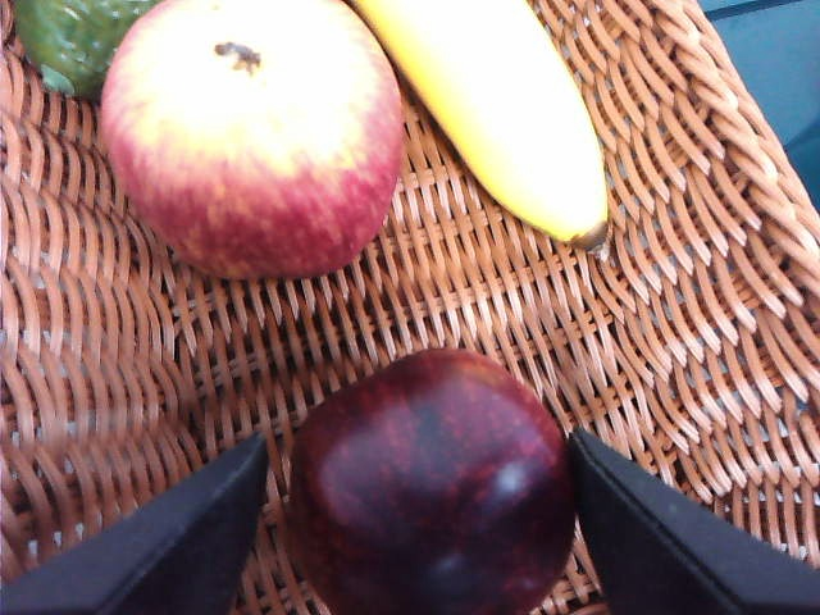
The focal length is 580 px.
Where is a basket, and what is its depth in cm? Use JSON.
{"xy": [666, 333], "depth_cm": 16.9}
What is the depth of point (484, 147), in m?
0.165
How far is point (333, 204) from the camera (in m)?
0.132
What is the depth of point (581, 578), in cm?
16.7
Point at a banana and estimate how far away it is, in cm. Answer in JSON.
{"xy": [493, 108], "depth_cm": 16.0}
